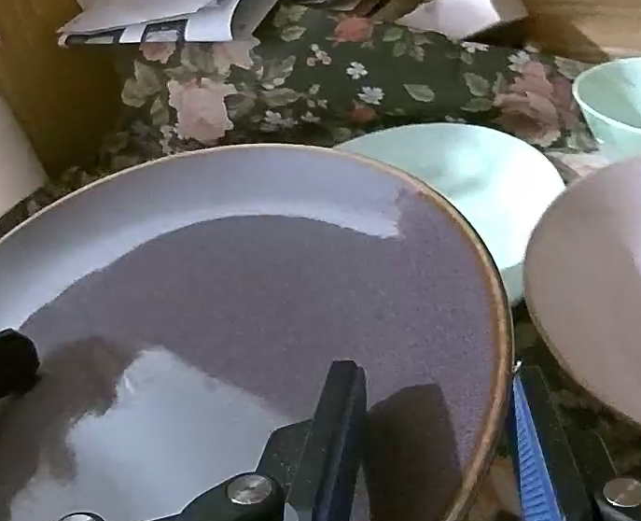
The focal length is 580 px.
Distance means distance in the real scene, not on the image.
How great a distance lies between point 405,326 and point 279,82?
27.2 centimetres

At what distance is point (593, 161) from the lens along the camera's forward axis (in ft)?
1.045

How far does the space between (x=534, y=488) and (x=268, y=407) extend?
73 mm

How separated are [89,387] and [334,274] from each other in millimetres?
83

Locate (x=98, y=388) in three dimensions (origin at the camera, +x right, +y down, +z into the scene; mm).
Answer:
(-68, 38, 162)

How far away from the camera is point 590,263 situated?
8.70 inches

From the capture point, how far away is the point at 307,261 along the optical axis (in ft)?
0.551

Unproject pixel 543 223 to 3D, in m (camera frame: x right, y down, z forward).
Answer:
(0.086, -0.014, 0.212)

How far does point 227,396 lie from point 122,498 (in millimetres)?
40

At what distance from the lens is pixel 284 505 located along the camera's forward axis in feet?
0.257

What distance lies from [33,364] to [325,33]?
0.265 meters

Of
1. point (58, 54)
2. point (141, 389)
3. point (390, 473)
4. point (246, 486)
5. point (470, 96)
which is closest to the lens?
point (246, 486)

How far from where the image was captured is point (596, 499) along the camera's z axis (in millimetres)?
72

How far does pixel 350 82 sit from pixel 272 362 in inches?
9.89

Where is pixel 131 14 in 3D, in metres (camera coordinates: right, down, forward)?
(-0.142, -0.172, 0.372)

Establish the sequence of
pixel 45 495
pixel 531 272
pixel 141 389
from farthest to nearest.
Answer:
pixel 531 272 > pixel 141 389 > pixel 45 495

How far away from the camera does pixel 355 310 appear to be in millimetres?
148

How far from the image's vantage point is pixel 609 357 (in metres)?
0.197

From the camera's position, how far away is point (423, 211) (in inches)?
6.21

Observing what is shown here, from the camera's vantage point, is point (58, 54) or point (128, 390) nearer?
point (128, 390)

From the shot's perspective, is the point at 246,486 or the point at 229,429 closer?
the point at 246,486

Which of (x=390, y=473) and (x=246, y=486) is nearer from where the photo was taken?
(x=246, y=486)

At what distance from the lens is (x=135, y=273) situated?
0.190 metres
